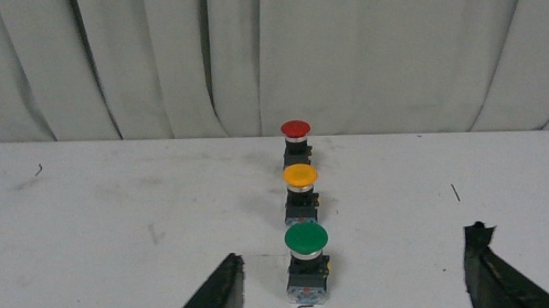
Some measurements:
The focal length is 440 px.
Compute the distance along the gripper's forward axis from the finger tips to the yellow button at 299,192.
Options: 664 mm | 458 mm | 217 mm | 315 mm

315 mm

How far across, left or right, is the yellow button at 299,192 from the jaws?

9 mm left.

